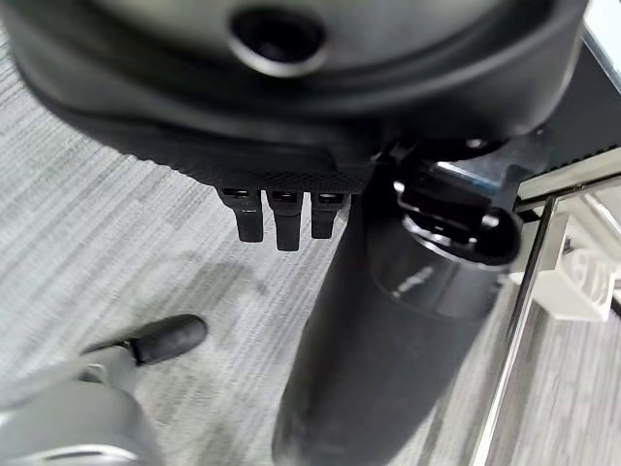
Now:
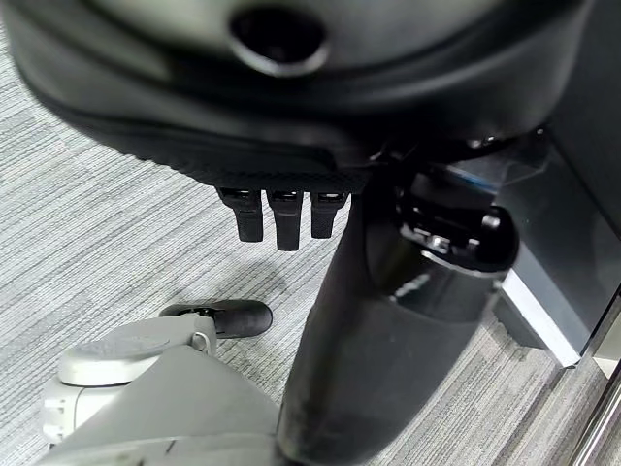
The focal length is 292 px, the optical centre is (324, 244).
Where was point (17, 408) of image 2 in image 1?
out of view
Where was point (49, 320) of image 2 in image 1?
out of view
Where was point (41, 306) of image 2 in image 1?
out of view
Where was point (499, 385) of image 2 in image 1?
hidden
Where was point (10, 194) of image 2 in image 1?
out of view
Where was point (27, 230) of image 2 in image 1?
out of view
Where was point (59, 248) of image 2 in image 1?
out of view
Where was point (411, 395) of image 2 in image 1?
on the gripper
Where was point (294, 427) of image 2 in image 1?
on the gripper
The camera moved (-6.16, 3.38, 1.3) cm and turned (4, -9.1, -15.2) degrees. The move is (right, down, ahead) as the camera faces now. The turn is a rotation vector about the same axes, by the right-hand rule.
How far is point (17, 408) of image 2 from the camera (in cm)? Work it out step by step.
In image 1: out of view, so can't triangulate
Depth ≈ 45.4 cm
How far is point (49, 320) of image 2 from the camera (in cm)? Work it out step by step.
In image 1: out of view, so can't triangulate
Depth ≈ 48.2 cm
